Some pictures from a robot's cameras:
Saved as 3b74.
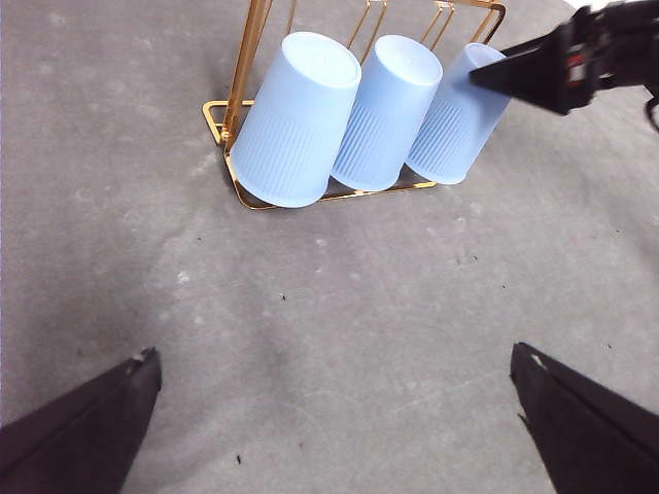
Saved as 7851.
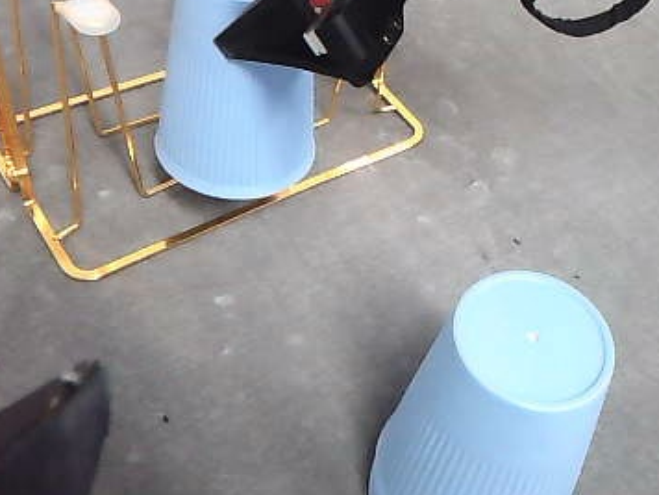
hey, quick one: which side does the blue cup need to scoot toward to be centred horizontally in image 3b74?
left
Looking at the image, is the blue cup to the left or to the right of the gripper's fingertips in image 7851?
right
